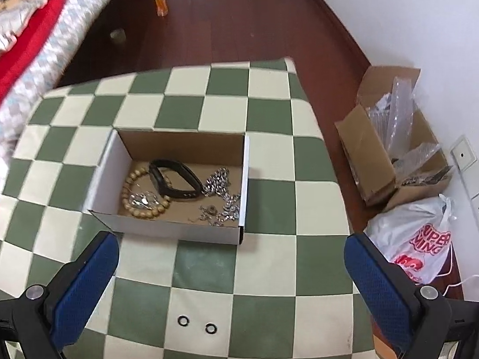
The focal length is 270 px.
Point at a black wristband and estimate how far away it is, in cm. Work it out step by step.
Location: (162, 187)
Endpoints: (150, 176), (201, 182)
Size in the image = √((201 - 150)² + (182 - 176)²) = 51 px
Real size ≈ 6.9 cm
Depth = focal length × real size / size in the image = 270 × 6.9 / 51 = 36.5 cm
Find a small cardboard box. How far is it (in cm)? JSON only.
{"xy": [370, 164], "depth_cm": 74.4}
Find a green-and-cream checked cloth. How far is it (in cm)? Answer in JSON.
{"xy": [285, 307], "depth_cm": 28.9}
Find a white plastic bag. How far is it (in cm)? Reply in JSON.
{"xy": [412, 235], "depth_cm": 60.5}
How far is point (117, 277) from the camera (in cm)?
30.8
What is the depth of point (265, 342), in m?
0.265
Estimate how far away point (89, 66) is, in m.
1.275
